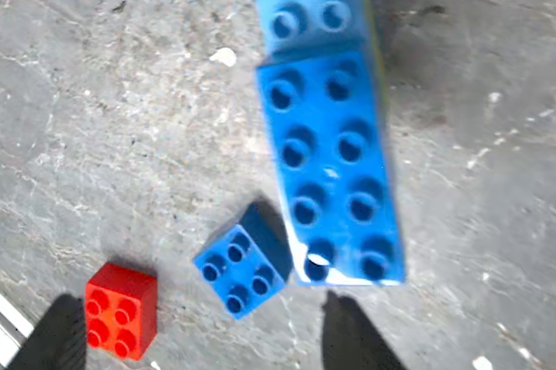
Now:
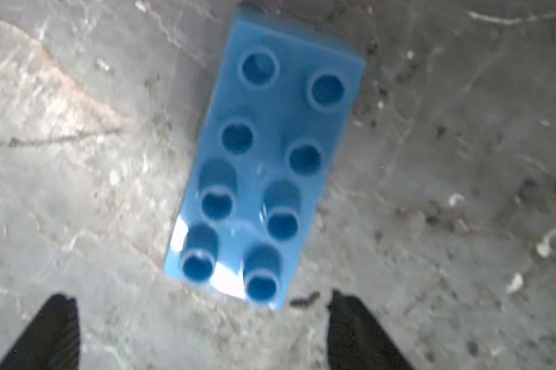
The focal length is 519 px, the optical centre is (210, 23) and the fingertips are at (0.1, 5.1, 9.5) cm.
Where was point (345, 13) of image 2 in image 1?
out of view
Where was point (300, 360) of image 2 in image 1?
[126, 48]
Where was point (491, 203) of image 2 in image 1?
out of view
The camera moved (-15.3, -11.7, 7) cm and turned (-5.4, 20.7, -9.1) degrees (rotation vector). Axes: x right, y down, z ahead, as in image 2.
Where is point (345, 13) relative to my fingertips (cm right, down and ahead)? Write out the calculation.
Same point in image 1: out of view, so can't triangulate
Depth ≈ 13.3 cm
Right of the camera = (x − centre x) × depth ÷ focal length = (345 − 210) × 13.3 ÷ 519 = 3.5 cm
Down from the camera = (y − centre y) × depth ÷ focal length = (13 − 23) × 13.3 ÷ 519 = -0.3 cm
From the fingertips = (right, down, depth) − fingertips = (3.5, -0.3, 13.3) − (0.1, 5.1, 9.5) = (3.4, -5.4, 3.8) cm
Between the fingers? no
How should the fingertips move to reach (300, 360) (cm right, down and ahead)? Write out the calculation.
Same point in image 1: (126, 48)
Lens distortion: small
Without the rotation = (126, 48) rotated by (5.4, -20.7, 9.1) degrees = (-87, -33)
Parallax in y = -33 − 360 = -393 px
Pixels from centre = -33 − 23 = -56 px
Depth = (focal length × move down − pixels from centre × move ahead) ÷ parallax = (519 × (-11.7) − (-56) × 7) ÷ (-393) = (-6072.3 − (-392)) ÷ (-393) = -5680.3 ÷ (-393) = 14.5 cm
Right of the camera ≈ 2.5 cm
Down from the camera ≈ 8.8 cm
From the fingertips = (right, down, depth) − fingertips = (2.5, 8.8, 14.5) − (0.1, 5.1, 9.5) = (2.4, 3.7, 5.0) cm
Between the fingers? no
